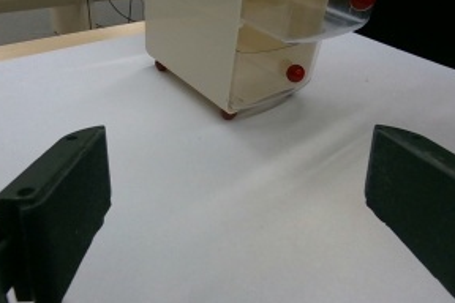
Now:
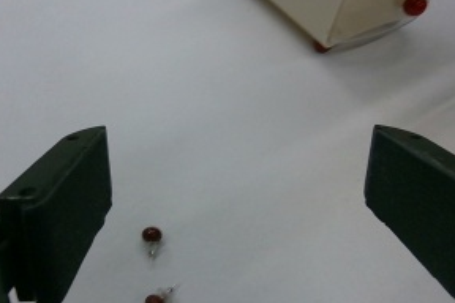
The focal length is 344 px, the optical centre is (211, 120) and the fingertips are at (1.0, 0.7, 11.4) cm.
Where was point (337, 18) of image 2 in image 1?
[232, 87]
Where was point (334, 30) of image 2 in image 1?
[232, 98]
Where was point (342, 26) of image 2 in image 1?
[240, 94]
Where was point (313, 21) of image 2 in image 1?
[216, 92]
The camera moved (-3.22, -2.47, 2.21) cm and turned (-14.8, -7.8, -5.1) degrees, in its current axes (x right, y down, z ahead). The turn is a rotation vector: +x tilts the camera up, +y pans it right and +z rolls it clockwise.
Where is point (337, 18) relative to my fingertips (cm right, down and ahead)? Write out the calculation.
Same point in image 1: (232, 87)
Lens distortion: small
Without the rotation = (232, 87) rotated by (14.8, 7.8, 5.1) degrees = (290, -4)
Parallax in x = 290 − 337 = -47 px
Pixels from centre = 290 − 211 = 79 px
Depth = (focal length × move right − pixels from centre × move ahead) ÷ parallax = (344 × (-3.22) − 79 × 2.21) ÷ (-47) = (-1107.68 − 174.59) ÷ (-47) = -1282.27 ÷ (-47) = 27.3 cm
Right of the camera = (x − centre x) × depth ÷ focal length = (337 − 211) × 27.3 ÷ 344 = 10.0 cm
Down from the camera = (y − centre y) × depth ÷ focal length = (18 − 120) × 27.3 ÷ 344 = -8.1 cm
Offset = (right, down, depth) − fingertips = (10.0, -8.1, 27.3) − (1.0, 0.7, 11.4) = (9.0, -8.8, 15.9) cm
Between the fingers? no
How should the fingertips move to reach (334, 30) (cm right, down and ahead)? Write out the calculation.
Same point in image 1: (232, 98)
Lens distortion: small
Without the rotation = (232, 98) rotated by (14.8, 7.8, 5.1) degrees = (288, 8)
Parallax in x = 288 − 334 = -46 px
Pixels from centre = 288 − 211 = 77 px
Depth = (focal length × move right − pixels from centre × move ahead) ÷ parallax = (344 × (-3.22) − 77 × 2.21) ÷ (-46) = (-1107.68 − 170.17) ÷ (-46) = -1277.85 ÷ (-46) = 27.8 cm
Right of the camera = (x − centre x) × depth ÷ focal length = (334 − 211) × 27.8 ÷ 344 = 9.9 cm
Down from the camera = (y − centre y) × depth ÷ focal length = (30 − 120) × 27.8 ÷ 344 = -7.3 cm
Offset = (right, down, depth) − fingertips = (9.9, -7.3, 27.8) − (1.0, 0.7, 11.4) = (8.9, -8.0, 16.4) cm
Between the fingers? no
